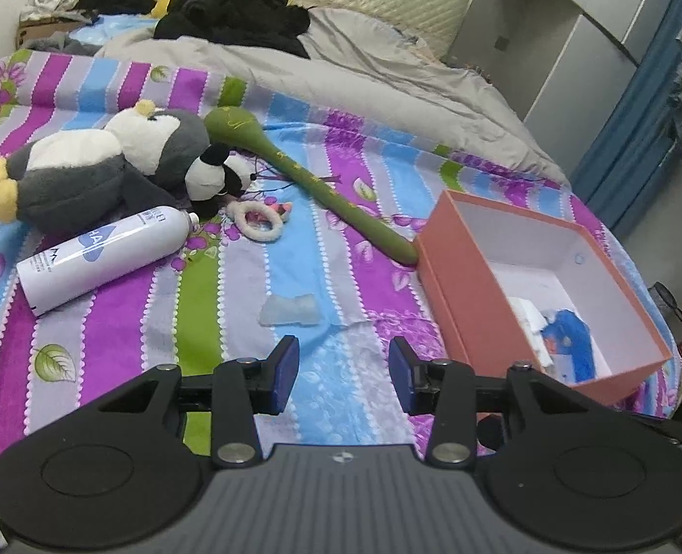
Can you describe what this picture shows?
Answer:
A black robot gripper is held over a bed with a colorful striped cover, on which lie plush toys, a long green club-shaped object, a white bottle and an open pink box.
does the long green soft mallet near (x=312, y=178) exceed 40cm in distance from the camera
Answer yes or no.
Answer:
Yes.
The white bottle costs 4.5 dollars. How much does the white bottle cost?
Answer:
4.5 dollars
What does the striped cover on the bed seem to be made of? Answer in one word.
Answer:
Fabric
